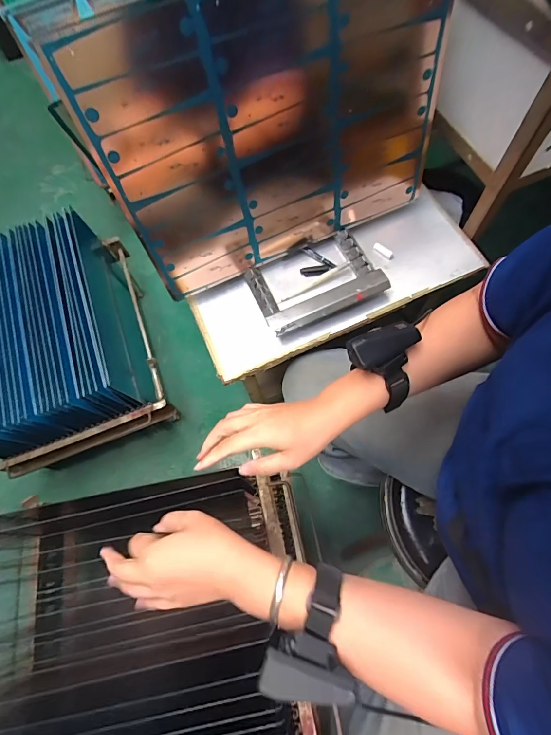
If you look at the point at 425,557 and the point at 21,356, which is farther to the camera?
the point at 21,356

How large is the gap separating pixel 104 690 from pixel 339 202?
0.680 m

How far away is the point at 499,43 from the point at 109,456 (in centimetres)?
114.0

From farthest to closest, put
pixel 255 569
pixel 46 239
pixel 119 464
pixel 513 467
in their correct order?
pixel 119 464
pixel 46 239
pixel 255 569
pixel 513 467

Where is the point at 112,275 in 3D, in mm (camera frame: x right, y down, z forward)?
(-467, -263, 1112)

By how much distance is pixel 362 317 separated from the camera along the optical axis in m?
0.612

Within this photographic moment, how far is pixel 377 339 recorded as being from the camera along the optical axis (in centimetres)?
38.0

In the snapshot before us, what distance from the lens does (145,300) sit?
4.016 ft

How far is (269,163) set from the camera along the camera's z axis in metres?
0.518

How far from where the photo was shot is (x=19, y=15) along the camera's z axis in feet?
1.829

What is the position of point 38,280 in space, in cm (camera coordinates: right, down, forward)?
(-52.4, -19.2, 85.8)

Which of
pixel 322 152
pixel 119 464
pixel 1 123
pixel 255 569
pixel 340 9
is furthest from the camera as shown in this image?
pixel 1 123

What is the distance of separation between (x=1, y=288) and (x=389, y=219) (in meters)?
0.825

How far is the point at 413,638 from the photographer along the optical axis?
29.5 centimetres

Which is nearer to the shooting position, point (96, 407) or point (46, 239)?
point (96, 407)

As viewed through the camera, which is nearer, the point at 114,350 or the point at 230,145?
the point at 230,145

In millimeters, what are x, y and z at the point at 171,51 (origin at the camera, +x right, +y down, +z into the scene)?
(-104, -314, 385)

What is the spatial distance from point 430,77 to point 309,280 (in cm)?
30.6

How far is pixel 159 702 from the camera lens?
1.253ft

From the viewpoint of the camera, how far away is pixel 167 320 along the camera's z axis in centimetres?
117.4

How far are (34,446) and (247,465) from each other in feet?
2.147

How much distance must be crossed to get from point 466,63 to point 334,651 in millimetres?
669

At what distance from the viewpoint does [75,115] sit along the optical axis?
0.389 metres
